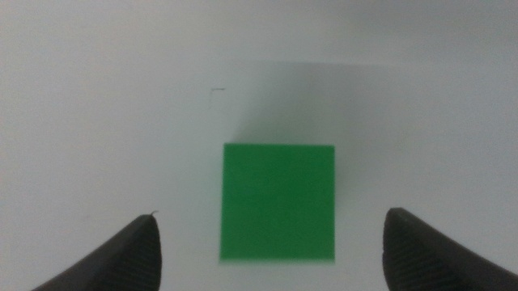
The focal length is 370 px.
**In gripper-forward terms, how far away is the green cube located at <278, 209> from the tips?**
Approx. 3.0 centimeters

